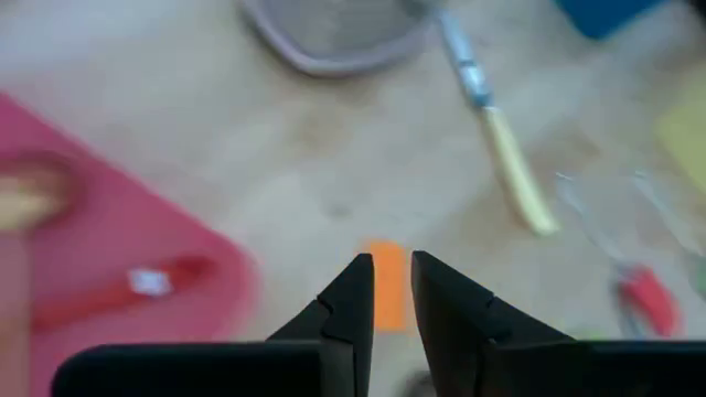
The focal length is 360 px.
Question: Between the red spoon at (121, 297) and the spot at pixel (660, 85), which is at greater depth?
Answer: the spot at pixel (660, 85)

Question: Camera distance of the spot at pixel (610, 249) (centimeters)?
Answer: about 31.2 centimeters

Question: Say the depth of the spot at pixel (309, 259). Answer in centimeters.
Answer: about 24.1 centimeters

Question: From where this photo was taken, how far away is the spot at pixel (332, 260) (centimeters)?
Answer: about 24.5 centimeters

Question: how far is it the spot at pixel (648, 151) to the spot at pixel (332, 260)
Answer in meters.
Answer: about 0.342 meters

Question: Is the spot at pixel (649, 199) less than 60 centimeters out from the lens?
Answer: yep

